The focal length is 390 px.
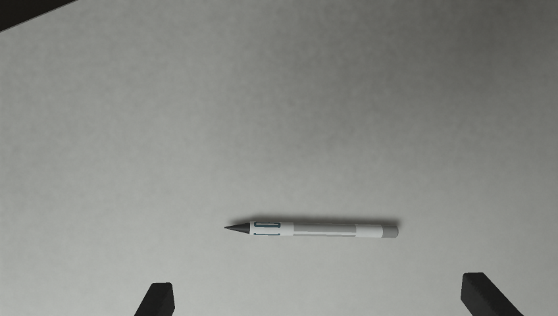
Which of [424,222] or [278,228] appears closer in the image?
[278,228]

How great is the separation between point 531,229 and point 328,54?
18.3cm

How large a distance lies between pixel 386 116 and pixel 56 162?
0.205 m

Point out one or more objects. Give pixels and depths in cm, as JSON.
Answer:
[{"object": "pen", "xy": [316, 230], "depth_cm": 23.4}]

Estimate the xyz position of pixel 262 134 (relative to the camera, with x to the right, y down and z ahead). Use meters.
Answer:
(-0.010, -0.015, 0.244)

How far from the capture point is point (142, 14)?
0.790 ft

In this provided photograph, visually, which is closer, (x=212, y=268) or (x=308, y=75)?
(x=212, y=268)

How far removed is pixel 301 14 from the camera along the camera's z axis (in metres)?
0.257

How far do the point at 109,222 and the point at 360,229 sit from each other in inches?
5.88

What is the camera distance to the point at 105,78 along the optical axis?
233mm

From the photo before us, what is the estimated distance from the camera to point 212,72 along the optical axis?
0.799 ft

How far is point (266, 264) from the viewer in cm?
23.5

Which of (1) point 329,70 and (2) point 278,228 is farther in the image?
(1) point 329,70

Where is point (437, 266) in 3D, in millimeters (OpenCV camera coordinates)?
(103, 70, 251)

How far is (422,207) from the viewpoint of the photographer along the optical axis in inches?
10.02

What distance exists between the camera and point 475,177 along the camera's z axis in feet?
0.863

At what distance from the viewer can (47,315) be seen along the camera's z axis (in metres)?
0.214

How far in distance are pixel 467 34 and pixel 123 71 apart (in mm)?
234
